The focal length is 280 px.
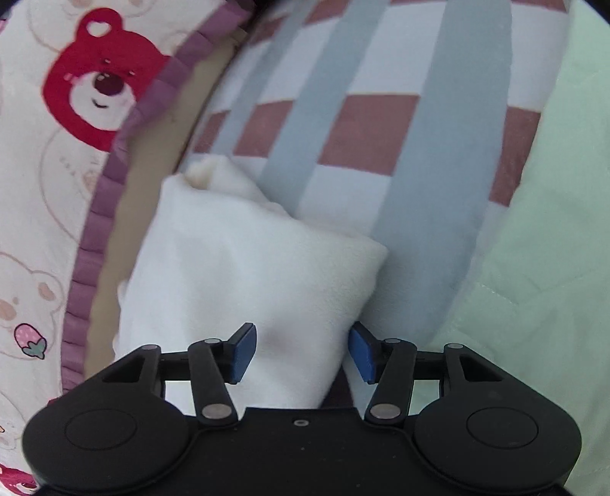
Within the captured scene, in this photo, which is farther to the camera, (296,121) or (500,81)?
(296,121)

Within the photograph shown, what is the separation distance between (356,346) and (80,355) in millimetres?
481

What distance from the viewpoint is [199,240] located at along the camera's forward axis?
7.49 inches

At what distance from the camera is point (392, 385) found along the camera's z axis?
0.066 m

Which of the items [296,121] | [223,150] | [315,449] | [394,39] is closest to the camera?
[315,449]

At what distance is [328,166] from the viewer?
20.8 centimetres

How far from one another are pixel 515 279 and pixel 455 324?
0.037 meters

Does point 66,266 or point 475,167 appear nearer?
point 475,167

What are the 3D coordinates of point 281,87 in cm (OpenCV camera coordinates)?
(-2.6, -18.4, 29.0)

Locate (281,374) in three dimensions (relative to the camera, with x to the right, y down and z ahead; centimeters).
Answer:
(-1.2, 6.3, 13.3)

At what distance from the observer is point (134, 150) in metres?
0.351

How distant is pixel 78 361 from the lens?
0.344 m

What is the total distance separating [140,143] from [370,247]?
38.6cm

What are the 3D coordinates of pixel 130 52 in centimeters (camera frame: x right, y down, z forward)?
(-26.1, -30.4, 29.7)

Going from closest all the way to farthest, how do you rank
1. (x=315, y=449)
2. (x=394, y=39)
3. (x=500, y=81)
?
1. (x=315, y=449)
2. (x=500, y=81)
3. (x=394, y=39)

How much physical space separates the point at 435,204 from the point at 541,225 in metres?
0.062

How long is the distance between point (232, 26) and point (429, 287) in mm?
488

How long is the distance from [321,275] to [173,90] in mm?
407

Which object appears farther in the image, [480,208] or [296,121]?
[296,121]

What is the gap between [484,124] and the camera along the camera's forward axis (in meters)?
0.129

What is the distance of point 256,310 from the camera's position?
0.150 meters

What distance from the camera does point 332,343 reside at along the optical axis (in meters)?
0.128

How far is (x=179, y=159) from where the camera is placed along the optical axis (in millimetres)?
415
